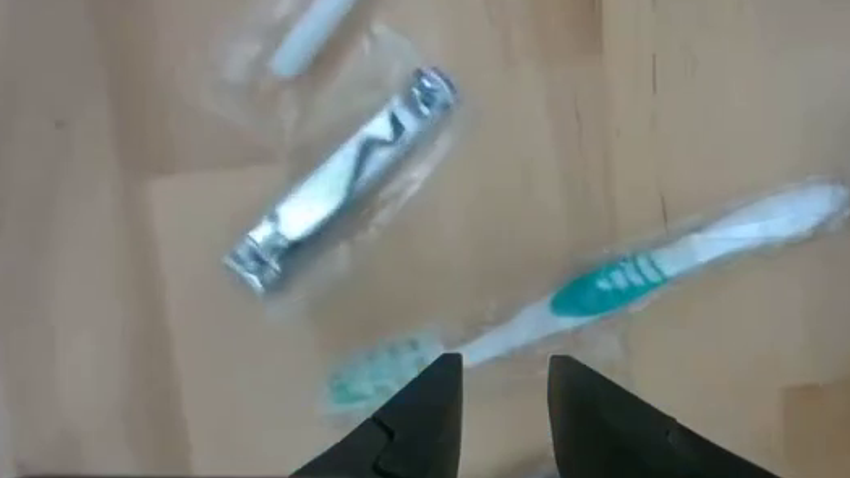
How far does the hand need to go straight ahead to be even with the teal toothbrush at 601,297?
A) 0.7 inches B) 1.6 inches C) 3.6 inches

B

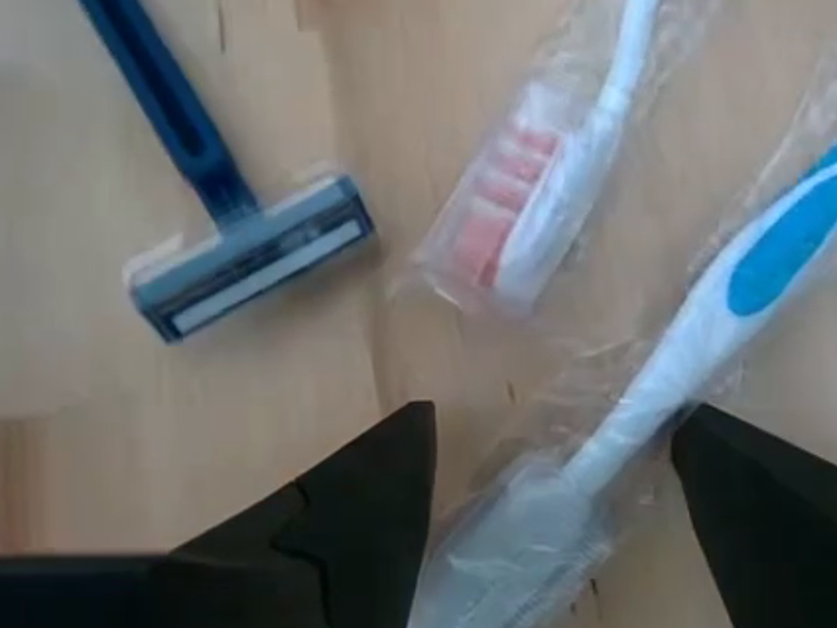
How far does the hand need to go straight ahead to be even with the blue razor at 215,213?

0.6 inches

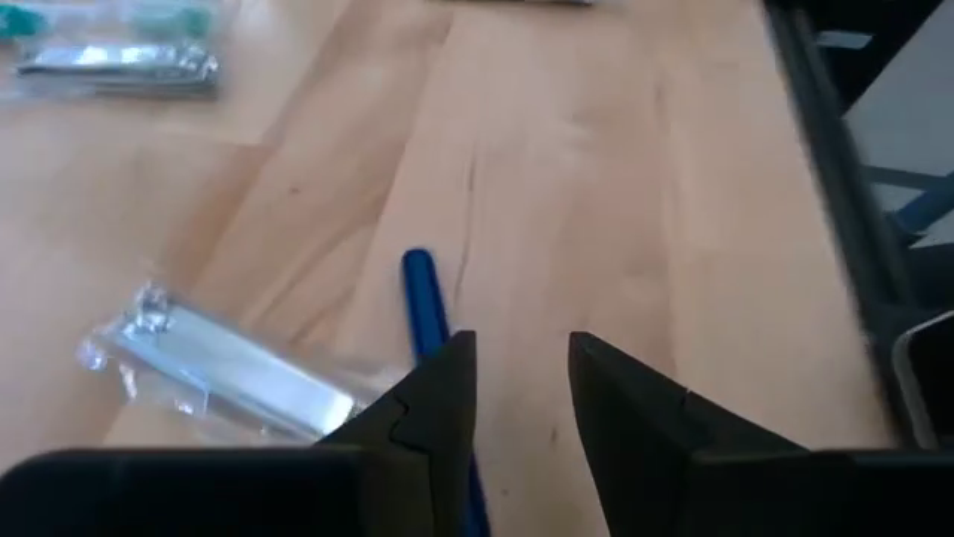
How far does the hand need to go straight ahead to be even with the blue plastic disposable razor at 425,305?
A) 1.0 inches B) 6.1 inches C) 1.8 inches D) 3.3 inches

A

